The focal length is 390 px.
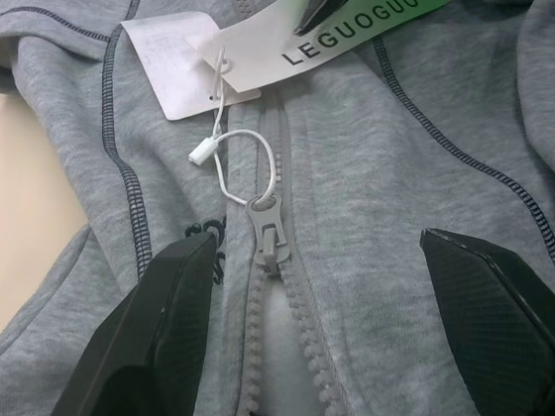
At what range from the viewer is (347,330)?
98 mm

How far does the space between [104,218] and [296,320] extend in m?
0.07

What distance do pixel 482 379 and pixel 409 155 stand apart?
0.264 feet

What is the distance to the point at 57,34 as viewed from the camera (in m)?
0.17

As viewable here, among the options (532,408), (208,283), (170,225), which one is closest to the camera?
(532,408)

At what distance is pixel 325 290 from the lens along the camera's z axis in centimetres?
10.3

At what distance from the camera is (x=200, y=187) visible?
0.431 feet

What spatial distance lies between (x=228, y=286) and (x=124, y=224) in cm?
3.8

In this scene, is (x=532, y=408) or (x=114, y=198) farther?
(x=114, y=198)

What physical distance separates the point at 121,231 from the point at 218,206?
31 mm

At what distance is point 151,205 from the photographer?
0.398 feet

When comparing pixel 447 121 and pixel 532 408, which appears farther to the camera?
pixel 447 121

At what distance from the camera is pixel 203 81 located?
0.16 meters

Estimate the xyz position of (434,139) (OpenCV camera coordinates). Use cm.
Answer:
(5.9, -2.6, 14.7)

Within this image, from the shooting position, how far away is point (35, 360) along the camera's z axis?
10.3 centimetres

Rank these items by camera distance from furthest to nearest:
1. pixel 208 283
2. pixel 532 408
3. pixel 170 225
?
pixel 170 225, pixel 208 283, pixel 532 408

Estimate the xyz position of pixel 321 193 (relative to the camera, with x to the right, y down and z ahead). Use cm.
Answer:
(1.4, -0.4, 12.3)

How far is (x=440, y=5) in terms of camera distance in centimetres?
17.2

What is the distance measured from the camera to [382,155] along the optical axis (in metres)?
0.13

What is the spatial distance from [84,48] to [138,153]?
0.07 metres

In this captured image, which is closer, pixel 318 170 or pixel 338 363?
pixel 338 363

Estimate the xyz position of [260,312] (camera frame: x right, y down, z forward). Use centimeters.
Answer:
(-0.5, 2.8, 10.4)
